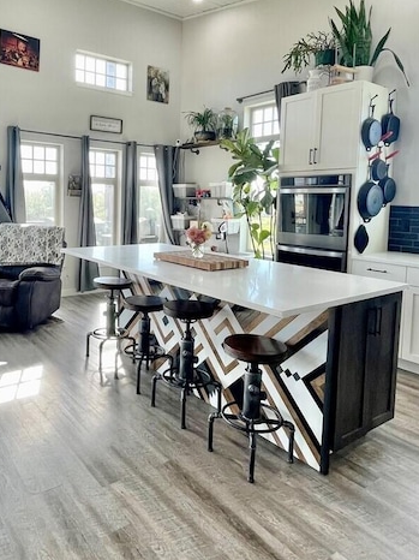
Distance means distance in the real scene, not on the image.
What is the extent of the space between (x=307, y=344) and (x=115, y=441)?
1.23 m

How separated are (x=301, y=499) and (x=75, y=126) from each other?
17.1ft

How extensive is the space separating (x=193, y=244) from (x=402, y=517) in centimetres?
200

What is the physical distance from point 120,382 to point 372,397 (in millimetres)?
1747

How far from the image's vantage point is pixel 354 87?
4204 millimetres

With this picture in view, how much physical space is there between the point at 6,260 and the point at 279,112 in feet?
12.0

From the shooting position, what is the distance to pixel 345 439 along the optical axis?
2623 millimetres

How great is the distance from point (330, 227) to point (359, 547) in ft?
9.65

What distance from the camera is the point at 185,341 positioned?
314 centimetres

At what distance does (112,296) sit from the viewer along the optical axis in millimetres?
3986

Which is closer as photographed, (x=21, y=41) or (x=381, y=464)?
(x=381, y=464)

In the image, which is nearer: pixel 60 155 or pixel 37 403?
pixel 37 403

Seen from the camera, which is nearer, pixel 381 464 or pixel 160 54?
pixel 381 464

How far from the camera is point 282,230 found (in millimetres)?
4943

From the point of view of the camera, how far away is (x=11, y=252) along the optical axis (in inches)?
195

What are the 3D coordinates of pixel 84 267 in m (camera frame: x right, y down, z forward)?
(-1.80, -0.20, 6.21)

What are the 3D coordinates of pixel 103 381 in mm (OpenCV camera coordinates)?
(-829, 756, 3455)

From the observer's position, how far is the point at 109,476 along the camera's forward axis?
2.36m

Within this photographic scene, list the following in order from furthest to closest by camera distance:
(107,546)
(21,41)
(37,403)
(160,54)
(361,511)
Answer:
(160,54) → (21,41) → (37,403) → (361,511) → (107,546)

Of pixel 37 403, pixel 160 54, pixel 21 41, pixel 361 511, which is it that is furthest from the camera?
pixel 160 54

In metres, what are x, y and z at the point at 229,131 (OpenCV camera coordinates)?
(0.26, -2.12, 6.18)

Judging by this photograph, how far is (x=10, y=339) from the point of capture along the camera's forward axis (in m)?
4.25

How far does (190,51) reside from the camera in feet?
21.8
